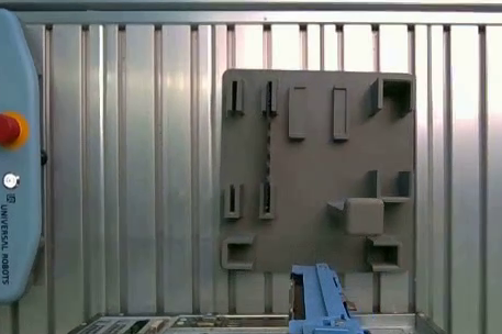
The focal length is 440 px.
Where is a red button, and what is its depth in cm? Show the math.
Pixel: (1, 129)
Opposite edges: (2, 114), (2, 144)
Size in pixels = 144 - 114 = 30 px
Actual size ≈ 2.8 cm
Depth = focal length · actual size / size in pixels = 440 · 2.8 / 30 = 41.1 cm
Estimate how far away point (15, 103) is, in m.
0.42
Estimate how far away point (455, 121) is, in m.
0.48
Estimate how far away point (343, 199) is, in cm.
46.8
